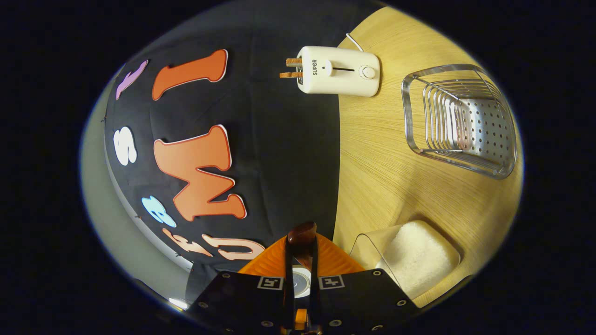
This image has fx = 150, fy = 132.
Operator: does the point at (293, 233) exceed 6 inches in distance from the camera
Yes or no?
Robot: No
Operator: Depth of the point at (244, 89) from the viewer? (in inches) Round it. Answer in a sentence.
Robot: From the lens, the point at (244, 89) is about 14 inches away.
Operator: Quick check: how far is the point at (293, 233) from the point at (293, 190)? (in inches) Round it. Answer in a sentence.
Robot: Between the point at (293, 233) and the point at (293, 190), the distance is 16 inches.
